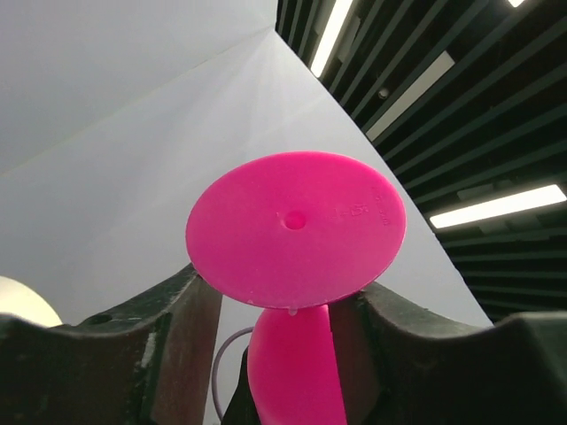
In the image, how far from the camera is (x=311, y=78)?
82.7 cm

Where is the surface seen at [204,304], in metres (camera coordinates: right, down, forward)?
(-0.024, 0.030, 0.115)

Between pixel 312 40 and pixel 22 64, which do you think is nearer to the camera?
pixel 22 64

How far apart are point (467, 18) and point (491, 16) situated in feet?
0.403

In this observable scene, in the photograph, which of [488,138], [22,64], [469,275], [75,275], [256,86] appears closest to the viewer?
[22,64]

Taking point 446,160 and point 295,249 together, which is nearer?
point 295,249

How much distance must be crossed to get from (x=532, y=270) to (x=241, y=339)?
243.8 centimetres

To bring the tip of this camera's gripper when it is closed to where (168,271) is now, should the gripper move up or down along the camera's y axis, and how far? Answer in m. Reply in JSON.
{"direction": "down", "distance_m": 0.102}

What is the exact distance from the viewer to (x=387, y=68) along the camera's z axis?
251.3 centimetres

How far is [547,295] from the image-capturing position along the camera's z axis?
2337 millimetres

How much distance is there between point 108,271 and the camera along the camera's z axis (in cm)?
73.1

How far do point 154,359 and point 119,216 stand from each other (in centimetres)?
75.4

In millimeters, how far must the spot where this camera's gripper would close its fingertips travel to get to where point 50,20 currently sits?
605

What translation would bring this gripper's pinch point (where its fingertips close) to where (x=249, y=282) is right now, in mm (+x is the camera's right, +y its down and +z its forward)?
(-6, 1, -48)

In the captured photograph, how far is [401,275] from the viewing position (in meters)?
0.756

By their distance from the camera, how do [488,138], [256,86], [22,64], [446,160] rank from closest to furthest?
[22,64] < [256,86] < [488,138] < [446,160]

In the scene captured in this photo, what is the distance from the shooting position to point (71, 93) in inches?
26.44

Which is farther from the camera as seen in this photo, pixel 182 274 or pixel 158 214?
pixel 158 214

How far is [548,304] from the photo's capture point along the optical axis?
236.2 cm

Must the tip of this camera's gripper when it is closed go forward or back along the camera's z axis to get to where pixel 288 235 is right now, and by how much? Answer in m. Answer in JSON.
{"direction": "back", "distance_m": 0.040}

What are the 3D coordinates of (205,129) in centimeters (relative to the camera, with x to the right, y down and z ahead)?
(-16.3, -19.6, 79.7)

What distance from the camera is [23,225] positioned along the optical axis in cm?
74.0

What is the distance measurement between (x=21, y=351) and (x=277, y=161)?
103mm

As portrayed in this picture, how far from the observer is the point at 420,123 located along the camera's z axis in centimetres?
254.3

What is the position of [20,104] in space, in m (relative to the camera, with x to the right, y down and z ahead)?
(-0.469, -0.201, 0.627)

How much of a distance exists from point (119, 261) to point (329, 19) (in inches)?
103.64
